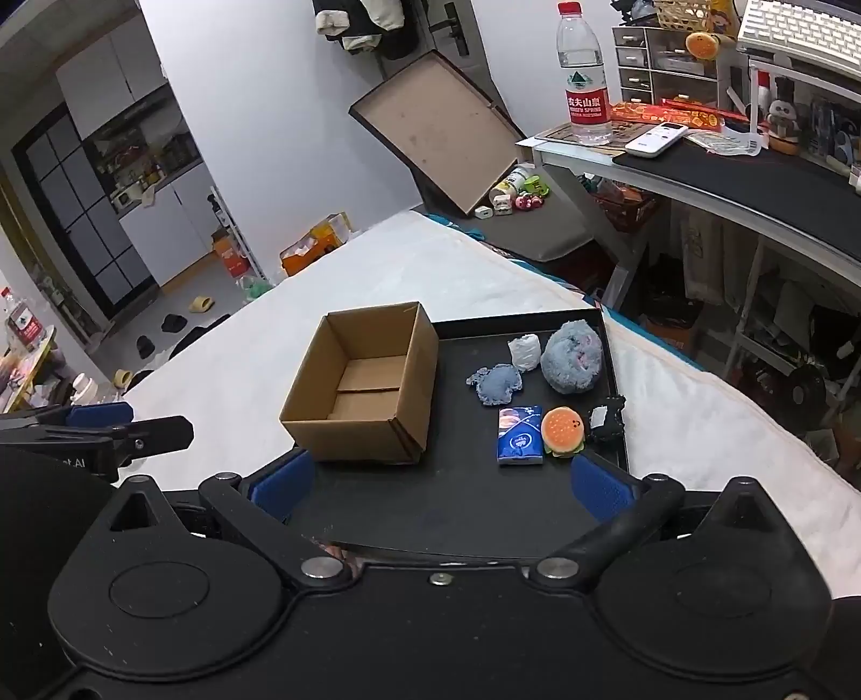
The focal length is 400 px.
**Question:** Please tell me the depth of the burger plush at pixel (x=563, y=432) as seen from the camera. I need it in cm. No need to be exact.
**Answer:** 42

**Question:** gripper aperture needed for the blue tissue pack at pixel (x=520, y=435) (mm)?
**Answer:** 50

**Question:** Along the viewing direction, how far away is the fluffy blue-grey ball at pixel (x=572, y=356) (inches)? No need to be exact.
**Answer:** 18

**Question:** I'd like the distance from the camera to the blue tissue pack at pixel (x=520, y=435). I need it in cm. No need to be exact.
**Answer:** 44

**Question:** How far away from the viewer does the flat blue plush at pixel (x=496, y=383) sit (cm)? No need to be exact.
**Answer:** 52

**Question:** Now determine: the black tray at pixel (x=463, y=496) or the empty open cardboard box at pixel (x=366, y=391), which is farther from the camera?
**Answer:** empty open cardboard box

